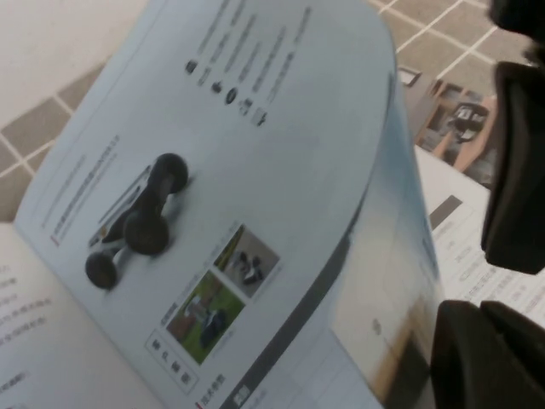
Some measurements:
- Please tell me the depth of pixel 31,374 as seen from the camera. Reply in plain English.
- It's 0.241 m away.
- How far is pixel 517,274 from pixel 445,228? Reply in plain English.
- About 0.042 m, straight-line.
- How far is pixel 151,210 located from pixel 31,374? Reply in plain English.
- I'd say 0.094 m.
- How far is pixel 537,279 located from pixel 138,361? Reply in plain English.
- Around 0.206 m, point to point.
